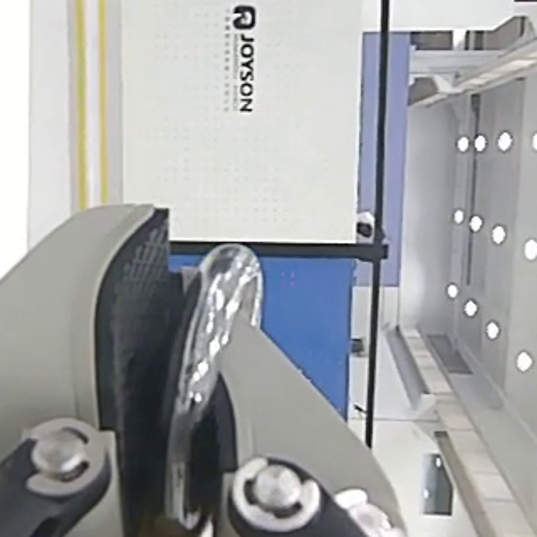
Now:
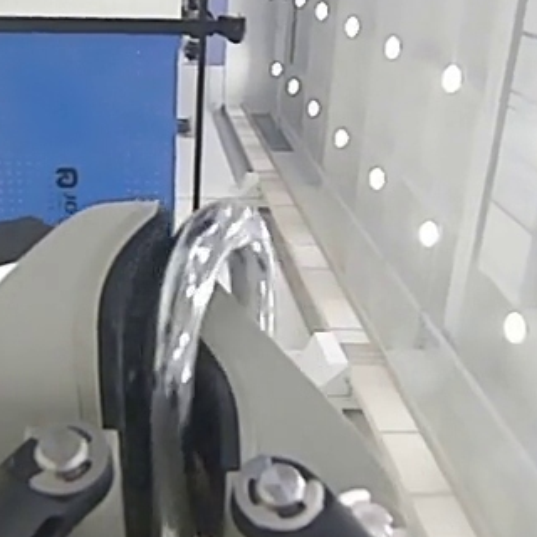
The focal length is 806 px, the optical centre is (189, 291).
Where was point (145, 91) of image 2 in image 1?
[321, 311]
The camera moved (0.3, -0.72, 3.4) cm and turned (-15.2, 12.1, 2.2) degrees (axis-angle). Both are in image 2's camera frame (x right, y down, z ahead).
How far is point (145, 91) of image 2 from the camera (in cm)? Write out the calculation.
Same point in image 1: (321, 311)
Lens distortion: small
With the camera's turn undone = (321, 311) rotated by (15.2, -12.1, -2.2) degrees = (146, 92)
Shift in x = 146 - 145 = 1 px, too small to triangulate
Estimated depth: about 321.9 cm
